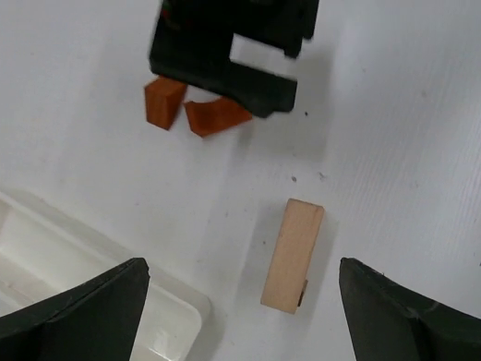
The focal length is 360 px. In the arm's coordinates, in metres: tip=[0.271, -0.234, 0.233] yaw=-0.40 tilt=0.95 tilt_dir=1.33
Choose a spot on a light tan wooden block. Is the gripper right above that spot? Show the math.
Light tan wooden block: pixel (285, 283)
Going straight down, the gripper lands at: (287, 254)
Error right in the picture ≈ -0.002 m
Error up in the picture ≈ -0.024 m
Picture right, in the arm's axes = (cos(yaw), sin(yaw)) = (cos(-0.40), sin(-0.40)) = (0.921, -0.389)
Picture up, in the arm's axes = (-sin(yaw), cos(yaw)) = (0.389, 0.921)
Move = error right × picture right + error up × picture up = -0.002 × (0.921, -0.389) + (-0.024) × (0.389, 0.921) = (-0.011, -0.021) m
Target = tip + move = (0.271, -0.234) + (-0.011, -0.021) = (0.260, -0.255) m
Distance to move = √((-0.011)² + (-0.021)²) = 0.024 m
Lined up (within 0.02 m)? 0.024 ≥ 0.02, so no
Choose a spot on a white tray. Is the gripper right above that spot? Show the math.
White tray: pixel (21, 248)
Going straight down, the gripper lands at: (287, 254)
Error right in the picture ≈ -0.325 m
Error up in the picture ≈ 0.005 m
Picture right, in the arm's axes = (cos(yaw), sin(yaw)) = (cos(-0.40), sin(-0.40)) = (0.921, -0.389)
Picture up, in the arm's axes = (-sin(yaw), cos(yaw)) = (0.389, 0.921)
Move = error right × picture right + error up × picture up = -0.325 × (0.921, -0.389) + 0.005 × (0.389, 0.921) = (-0.297, 0.131) m
Target = tip + move = (0.271, -0.234) + (-0.297, 0.131) = (-0.026, -0.103) m
Distance to move = √((-0.297)² + 0.131²) = 0.325 m
Lined up (within 0.02 m)? 0.325 ≥ 0.02, so no
